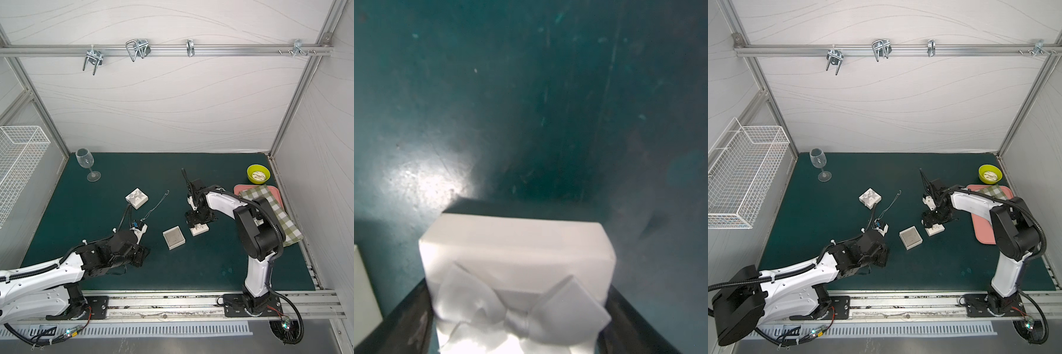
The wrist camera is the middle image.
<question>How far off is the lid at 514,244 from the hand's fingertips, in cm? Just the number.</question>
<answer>4</answer>
